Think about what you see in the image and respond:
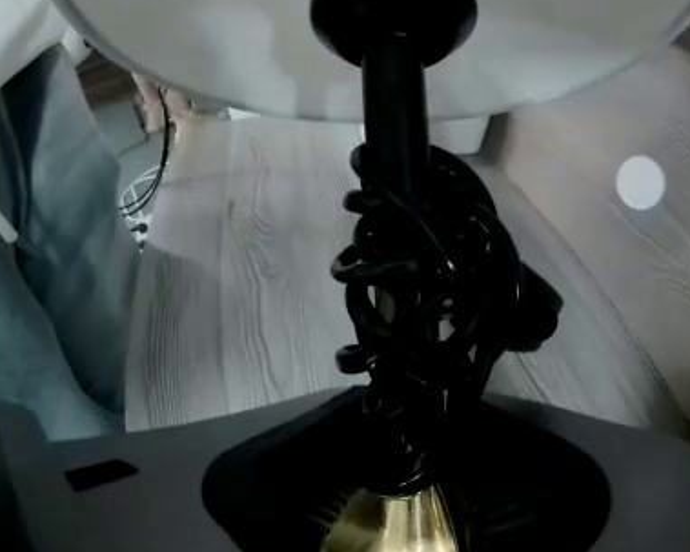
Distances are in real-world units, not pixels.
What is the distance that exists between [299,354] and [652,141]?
0.352 metres

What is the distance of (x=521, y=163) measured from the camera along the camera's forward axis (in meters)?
0.286

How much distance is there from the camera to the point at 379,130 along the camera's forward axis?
0.081 m

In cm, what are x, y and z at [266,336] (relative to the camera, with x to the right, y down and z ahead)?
(-6.7, 5.1, 24.0)

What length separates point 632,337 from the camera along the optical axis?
178 millimetres

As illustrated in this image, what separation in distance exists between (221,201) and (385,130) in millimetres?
313

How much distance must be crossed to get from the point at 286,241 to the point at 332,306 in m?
0.092

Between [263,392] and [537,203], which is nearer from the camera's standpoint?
[263,392]

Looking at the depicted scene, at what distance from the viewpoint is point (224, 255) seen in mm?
293

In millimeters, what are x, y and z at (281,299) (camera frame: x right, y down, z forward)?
(-58, 22, 256)

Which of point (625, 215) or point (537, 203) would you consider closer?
point (625, 215)

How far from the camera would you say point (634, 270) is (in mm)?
169

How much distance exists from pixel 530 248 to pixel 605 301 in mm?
102

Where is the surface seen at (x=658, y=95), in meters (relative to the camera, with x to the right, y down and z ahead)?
(0.241, -0.145, 0.099)

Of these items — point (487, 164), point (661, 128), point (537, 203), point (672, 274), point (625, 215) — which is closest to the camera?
point (661, 128)

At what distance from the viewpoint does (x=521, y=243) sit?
0.261m

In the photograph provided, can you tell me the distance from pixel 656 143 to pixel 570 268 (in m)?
0.157

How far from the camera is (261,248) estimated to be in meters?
0.291

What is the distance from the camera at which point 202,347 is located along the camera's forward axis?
0.792 feet

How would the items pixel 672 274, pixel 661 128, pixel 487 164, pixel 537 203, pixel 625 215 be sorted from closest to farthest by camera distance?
pixel 661 128 → pixel 672 274 → pixel 625 215 → pixel 537 203 → pixel 487 164

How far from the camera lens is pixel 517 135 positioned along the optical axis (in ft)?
0.912

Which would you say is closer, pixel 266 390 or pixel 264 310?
pixel 266 390

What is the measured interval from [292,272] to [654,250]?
34.3 centimetres
